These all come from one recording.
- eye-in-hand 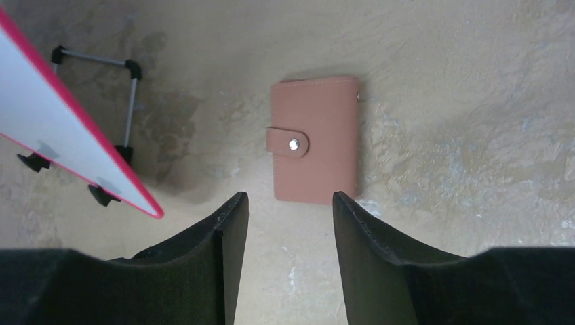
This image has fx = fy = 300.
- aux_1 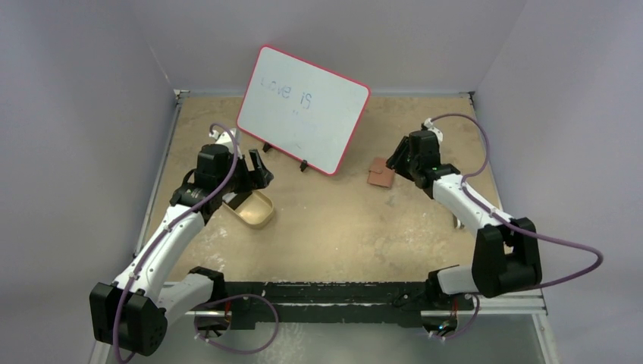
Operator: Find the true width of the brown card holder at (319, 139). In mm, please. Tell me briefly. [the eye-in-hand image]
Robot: 79 mm or so.
